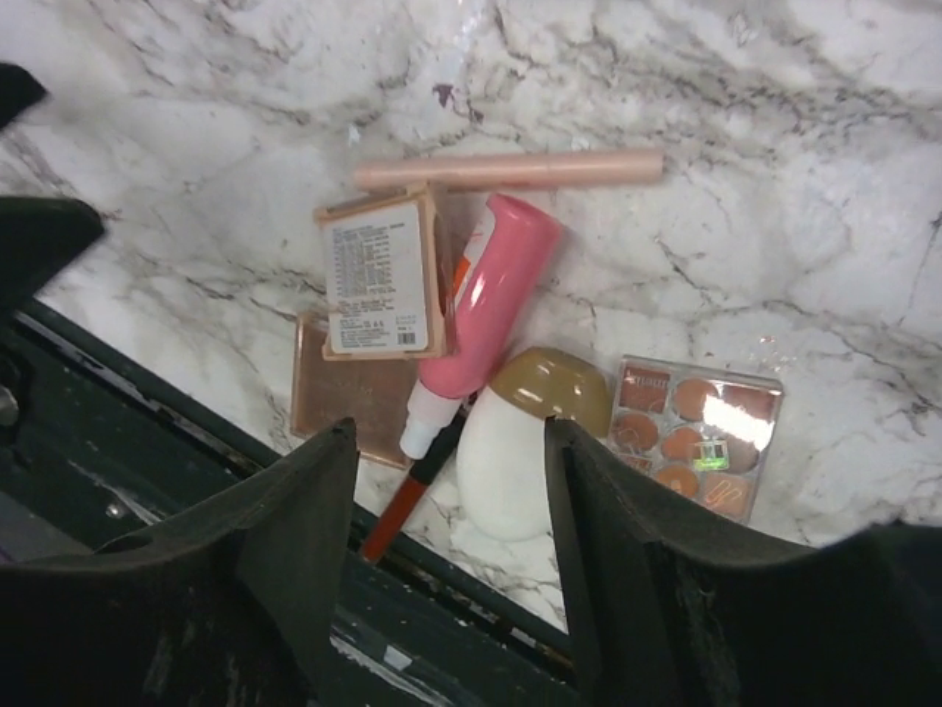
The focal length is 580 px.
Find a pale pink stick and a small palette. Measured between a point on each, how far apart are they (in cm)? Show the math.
Pale pink stick: at (479, 173), depth ≈ 24.1 cm
Small palette: at (692, 426), depth ≈ 24.5 cm
Gap in the image plane ≈ 14.0 cm
Depth gap = 24.5 - 24.1 = 0.4 cm
Straight-line distance = sqrt(gap in the image plane^2 + depth gap^2) = sqrt(14.0^2 + 0.4^2) = 14.0 cm
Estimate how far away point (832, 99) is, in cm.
20.4
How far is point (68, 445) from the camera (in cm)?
37.2
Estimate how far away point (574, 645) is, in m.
0.108
